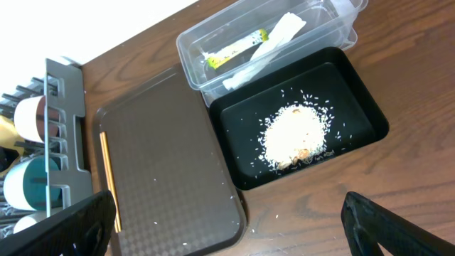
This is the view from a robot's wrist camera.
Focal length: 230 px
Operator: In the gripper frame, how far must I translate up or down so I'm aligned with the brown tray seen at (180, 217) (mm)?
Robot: down by 287 mm
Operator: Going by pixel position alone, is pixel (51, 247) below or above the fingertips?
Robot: below
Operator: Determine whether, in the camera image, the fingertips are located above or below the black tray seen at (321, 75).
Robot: below
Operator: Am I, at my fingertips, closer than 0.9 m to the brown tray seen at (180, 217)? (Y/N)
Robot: Y
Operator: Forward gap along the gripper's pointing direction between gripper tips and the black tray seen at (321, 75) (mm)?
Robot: about 376 mm
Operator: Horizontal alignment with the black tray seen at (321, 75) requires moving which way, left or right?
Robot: right
